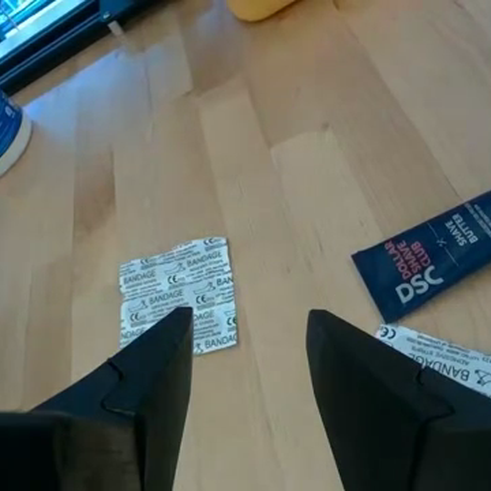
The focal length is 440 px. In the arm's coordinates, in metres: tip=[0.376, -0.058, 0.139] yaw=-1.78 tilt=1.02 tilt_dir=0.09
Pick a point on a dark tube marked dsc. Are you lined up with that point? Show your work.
Dark tube marked dsc: pixel (464, 246)
Where the gripper would land if it went straight down: (359, 436)
Gap right in the picture ≈ 0.071 m
Gap up in the picture ≈ 0.079 m
Picture right, in the arm's axes = (cos(yaw), sin(yaw)) = (cos(-1.78), sin(-1.78)) = (-0.208, -0.978)
Picture up, in the arm's axes = (-sin(yaw), cos(yaw)) = (0.978, -0.208)
Move = gap right × picture right + gap up × picture up = 0.071 × (-0.208, -0.978) + 0.079 × (0.978, -0.208) = (0.062, -0.086) m
New position = tip + move = (0.376, -0.058) + (0.062, -0.086) = (0.438, -0.144) m
Distance to move = √(0.062² + (-0.086)²) = 0.106 m
Lined up (within 0.02 m)? 0.106 ≥ 0.02, so no
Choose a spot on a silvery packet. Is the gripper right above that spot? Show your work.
Silvery packet: pixel (179, 289)
Where the gripper would land if it went straight down: (359, 436)
Gap right in the picture ≈ -0.103 m
Gap up in the picture ≈ 0.106 m
Picture right, in the arm's axes = (cos(yaw), sin(yaw)) = (cos(-1.78), sin(-1.78)) = (-0.208, -0.978)
Picture up, in the arm's axes = (-sin(yaw), cos(yaw)) = (0.978, -0.208)
Move = gap right × picture right + gap up × picture up = -0.103 × (-0.208, -0.978) + 0.106 × (0.978, -0.208) = (0.125, 0.079) m
New position = tip + move = (0.376, -0.058) + (0.125, 0.079) = (0.501, 0.021) m
Distance to move = √(0.125² + 0.079²) = 0.148 m
Lined up (within 0.02 m)? 0.148 ≥ 0.02, so no
